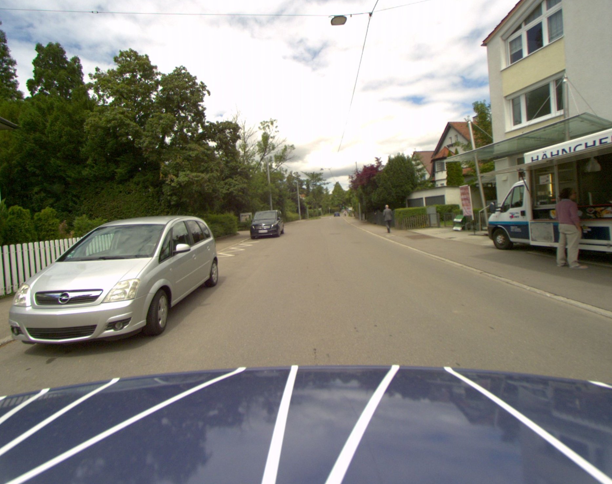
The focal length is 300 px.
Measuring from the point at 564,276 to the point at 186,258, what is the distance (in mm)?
7609

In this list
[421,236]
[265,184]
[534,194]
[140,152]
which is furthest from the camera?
[265,184]

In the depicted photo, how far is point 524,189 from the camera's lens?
8.32m

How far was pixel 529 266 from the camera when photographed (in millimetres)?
7731

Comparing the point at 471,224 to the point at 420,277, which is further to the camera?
the point at 471,224

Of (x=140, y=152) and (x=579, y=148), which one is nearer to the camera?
(x=579, y=148)

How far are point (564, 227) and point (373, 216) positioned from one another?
24.3 meters

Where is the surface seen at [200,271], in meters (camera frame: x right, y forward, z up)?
(-2.02, 5.64, -0.55)

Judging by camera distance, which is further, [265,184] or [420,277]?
[265,184]

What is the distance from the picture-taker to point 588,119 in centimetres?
1022

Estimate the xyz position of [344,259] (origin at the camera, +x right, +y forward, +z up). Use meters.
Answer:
(1.29, 10.52, -0.58)

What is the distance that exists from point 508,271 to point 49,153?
21.2 m

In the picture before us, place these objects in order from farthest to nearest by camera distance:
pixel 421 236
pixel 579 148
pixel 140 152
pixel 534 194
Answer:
pixel 140 152, pixel 421 236, pixel 534 194, pixel 579 148

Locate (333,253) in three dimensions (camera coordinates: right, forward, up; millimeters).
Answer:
(1043, 11843, -430)

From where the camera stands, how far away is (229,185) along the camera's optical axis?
100 ft

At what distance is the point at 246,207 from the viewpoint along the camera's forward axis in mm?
34323

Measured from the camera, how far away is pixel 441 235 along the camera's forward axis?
616 inches

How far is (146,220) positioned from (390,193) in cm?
1943

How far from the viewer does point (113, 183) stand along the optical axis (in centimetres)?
1611

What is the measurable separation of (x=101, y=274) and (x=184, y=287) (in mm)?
1307

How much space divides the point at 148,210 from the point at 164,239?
1371cm

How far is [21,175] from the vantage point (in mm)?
17871

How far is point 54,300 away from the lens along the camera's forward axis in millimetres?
3392
